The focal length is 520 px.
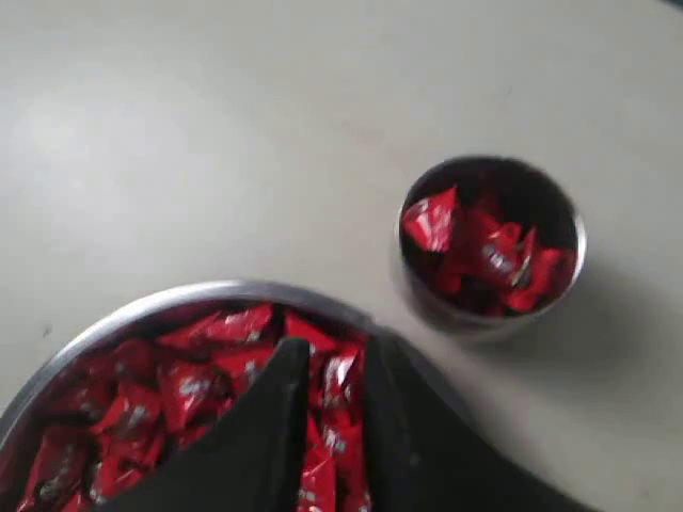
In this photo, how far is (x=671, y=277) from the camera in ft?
0.81

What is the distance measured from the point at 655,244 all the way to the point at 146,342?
24.3 centimetres

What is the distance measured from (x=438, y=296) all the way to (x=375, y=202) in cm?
9.2

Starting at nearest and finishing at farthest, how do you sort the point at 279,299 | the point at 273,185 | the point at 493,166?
1. the point at 493,166
2. the point at 279,299
3. the point at 273,185

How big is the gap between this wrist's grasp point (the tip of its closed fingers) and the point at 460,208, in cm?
9.8

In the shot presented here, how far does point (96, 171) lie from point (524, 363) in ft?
0.82

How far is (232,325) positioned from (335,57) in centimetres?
16.5

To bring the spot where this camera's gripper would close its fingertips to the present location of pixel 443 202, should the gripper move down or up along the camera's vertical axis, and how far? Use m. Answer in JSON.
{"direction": "up", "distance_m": 0.043}

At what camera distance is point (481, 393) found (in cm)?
24.5

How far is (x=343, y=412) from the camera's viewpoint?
239 millimetres

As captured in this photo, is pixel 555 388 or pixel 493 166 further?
pixel 555 388

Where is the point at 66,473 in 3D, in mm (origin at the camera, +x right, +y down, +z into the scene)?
(-123, 108, 239)

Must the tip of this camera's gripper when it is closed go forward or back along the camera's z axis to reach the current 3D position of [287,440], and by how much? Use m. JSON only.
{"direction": "back", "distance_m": 0.042}

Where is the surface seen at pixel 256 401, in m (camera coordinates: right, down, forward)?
(-0.014, 0.027, 0.086)

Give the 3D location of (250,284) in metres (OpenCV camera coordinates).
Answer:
(-0.040, 0.023, 0.235)

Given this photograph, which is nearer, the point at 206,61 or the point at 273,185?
the point at 273,185

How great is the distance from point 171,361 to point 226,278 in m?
0.05

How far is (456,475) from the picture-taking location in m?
0.07

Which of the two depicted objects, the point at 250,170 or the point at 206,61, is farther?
the point at 206,61

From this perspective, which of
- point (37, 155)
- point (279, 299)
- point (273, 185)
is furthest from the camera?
point (37, 155)

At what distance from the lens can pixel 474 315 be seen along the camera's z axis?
0.18 m

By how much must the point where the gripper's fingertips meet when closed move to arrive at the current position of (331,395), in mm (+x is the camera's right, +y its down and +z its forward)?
(-3, 41, 119)

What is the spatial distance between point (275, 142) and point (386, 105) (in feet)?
0.21

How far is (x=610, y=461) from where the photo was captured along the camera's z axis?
23.1cm

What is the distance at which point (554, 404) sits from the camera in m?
0.24

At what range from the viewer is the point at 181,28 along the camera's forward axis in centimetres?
32.3

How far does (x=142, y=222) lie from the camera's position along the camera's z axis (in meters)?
0.29
